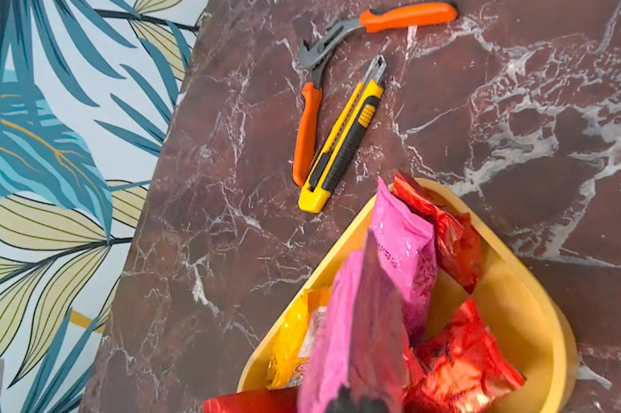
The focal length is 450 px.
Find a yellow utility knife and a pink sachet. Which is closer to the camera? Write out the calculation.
Yellow utility knife: pixel (334, 158), depth ≈ 43.0 cm
Pink sachet: pixel (405, 233), depth ≈ 27.8 cm
Comparison: 27.8 < 43.0
Closer: pink sachet
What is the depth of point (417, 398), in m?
0.28
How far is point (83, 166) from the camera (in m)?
0.71
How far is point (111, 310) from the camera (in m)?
0.68
